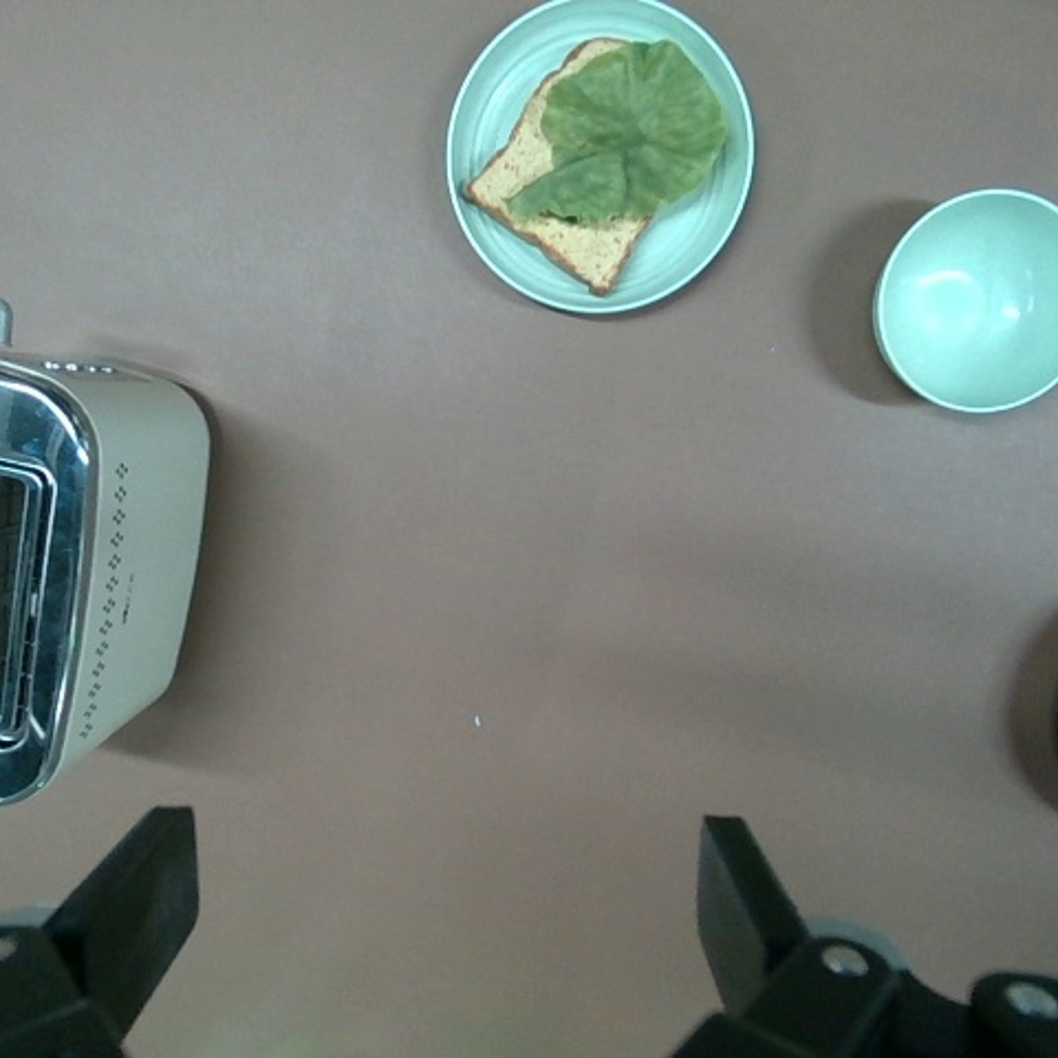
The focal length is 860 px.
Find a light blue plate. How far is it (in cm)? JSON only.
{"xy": [688, 232], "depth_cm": 57.1}
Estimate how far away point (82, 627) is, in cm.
46.8
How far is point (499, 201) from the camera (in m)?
0.56
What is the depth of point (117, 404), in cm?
48.8
